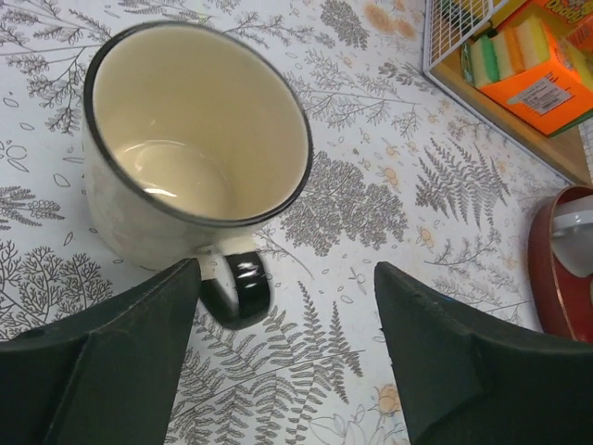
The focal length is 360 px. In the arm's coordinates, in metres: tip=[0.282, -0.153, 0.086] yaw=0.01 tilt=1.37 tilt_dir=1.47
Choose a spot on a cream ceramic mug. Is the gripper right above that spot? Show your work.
Cream ceramic mug: at (198, 147)
Where the gripper would land: (227, 306)
Gap right in the image ≈ -0.033 m
Gap up in the image ≈ 0.081 m
Image right, in the arm's axes = (cos(yaw), sin(yaw)) = (cos(0.01), sin(0.01)) = (1.000, 0.010)
Image up, in the arm's axes = (-sin(yaw), cos(yaw)) = (-0.010, 1.000)
Move = gap right × image right + gap up × image up = -0.033 × (1.000, 0.010) + 0.081 × (-0.010, 1.000) = (-0.034, 0.081) m
Target = tip + move = (0.282, -0.153) + (-0.034, 0.081) = (0.248, -0.072) m
Length of the move = √((-0.034)² + 0.081²) = 0.088 m
Lined up (within 0.02 m)? 0.088 ≥ 0.02, so no
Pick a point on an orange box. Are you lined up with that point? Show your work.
Orange box: at (548, 96)
Where the gripper would land: (227, 306)
Gap right in the image ≈ 0.333 m
Gap up in the image ≈ 0.263 m
Image right, in the arm's axes = (cos(yaw), sin(yaw)) = (cos(0.01), sin(0.01)) = (1.000, 0.010)
Image up, in the arm's axes = (-sin(yaw), cos(yaw)) = (-0.010, 1.000)
Move = gap right × image right + gap up × image up = 0.333 × (1.000, 0.010) + 0.263 × (-0.010, 1.000) = (0.330, 0.266) m
Target = tip + move = (0.282, -0.153) + (0.330, 0.266) = (0.612, 0.113) m
Length of the move = √(0.330² + 0.266²) = 0.424 m
Lined up (within 0.02 m)? 0.424 ≥ 0.02, so no
